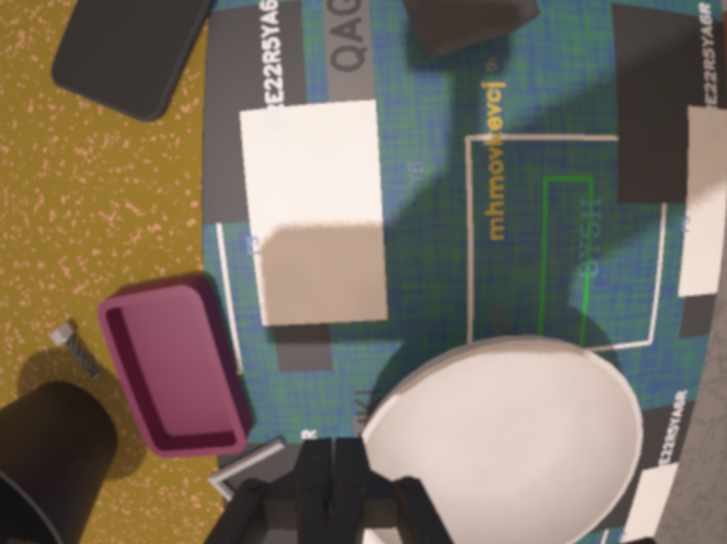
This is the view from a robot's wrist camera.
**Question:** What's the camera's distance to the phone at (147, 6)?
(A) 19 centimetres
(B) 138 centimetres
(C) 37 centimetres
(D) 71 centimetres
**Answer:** (A)

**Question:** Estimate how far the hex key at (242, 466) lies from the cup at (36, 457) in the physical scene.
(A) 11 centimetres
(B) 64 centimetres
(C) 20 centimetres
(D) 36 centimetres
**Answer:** (A)

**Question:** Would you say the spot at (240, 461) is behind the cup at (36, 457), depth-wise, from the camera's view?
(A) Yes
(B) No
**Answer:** (A)

